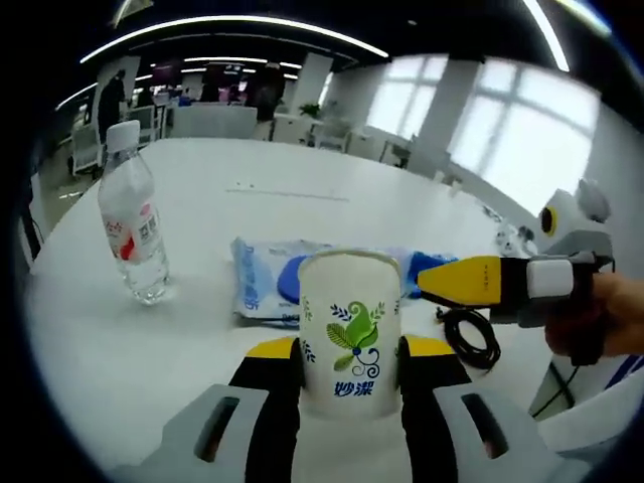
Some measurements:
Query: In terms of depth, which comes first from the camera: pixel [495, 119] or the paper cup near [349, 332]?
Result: The paper cup near [349, 332].
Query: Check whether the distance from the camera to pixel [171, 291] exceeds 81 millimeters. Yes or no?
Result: Yes
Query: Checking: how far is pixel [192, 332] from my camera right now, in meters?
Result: 0.15 meters.
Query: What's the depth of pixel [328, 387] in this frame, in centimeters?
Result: Close to 8 centimeters.
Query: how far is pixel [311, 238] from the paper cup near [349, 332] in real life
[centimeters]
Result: approx 26 centimeters
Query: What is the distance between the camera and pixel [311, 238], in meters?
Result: Somewhere near 0.34 meters.
